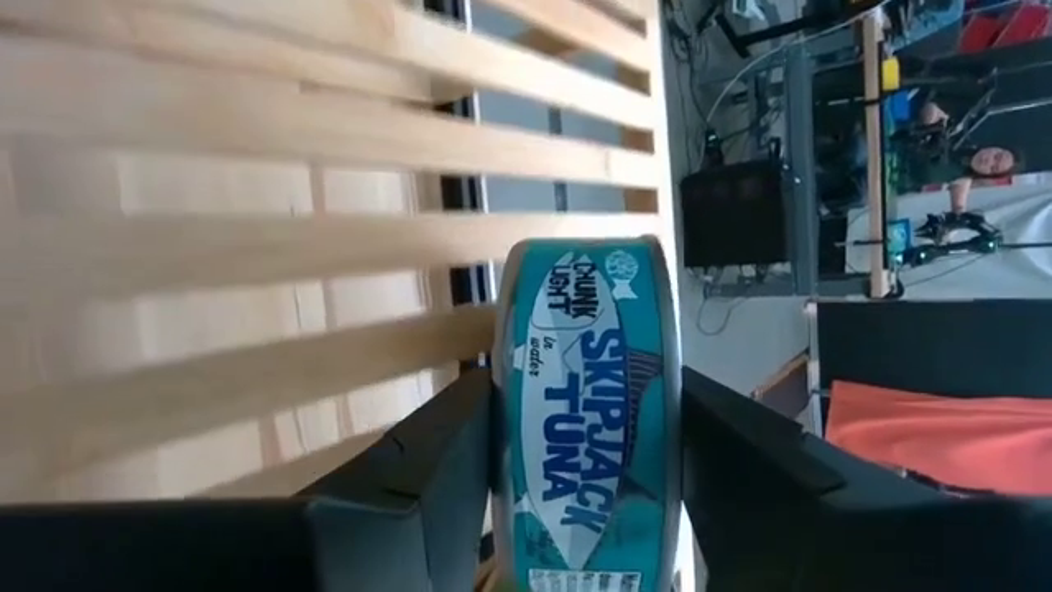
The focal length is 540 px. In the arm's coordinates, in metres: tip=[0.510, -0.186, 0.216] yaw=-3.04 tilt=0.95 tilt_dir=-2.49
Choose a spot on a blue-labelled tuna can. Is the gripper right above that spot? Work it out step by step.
Blue-labelled tuna can: at (585, 430)
Where the gripper would land: (429, 376)
Error right in the image ≈ -0.014 m (measured parallel to the ground, though from here the point appears right of the landing spot)
Error up in the image ≈ -0.006 m
Image right, in the arm's axes = (cos(yaw), sin(yaw)) = (cos(-3.04), sin(-3.04)) = (-0.995, -0.101)
Image up, in the arm's axes = (-sin(yaw), cos(yaw)) = (0.101, -0.995)
Move = error right * image right + error up * image up = -0.014 * (-0.995, -0.101) + (-0.006) * (0.101, -0.995) = (0.013, 0.007) m
Target = tip + move = (0.510, -0.186) + (0.013, 0.007) = (0.523, -0.179) m
Length of the move = sqrt(0.013^2 + 0.007^2) = 0.015 m
Lined up (within 0.02 m)? 0.015 < 0.02, so yes
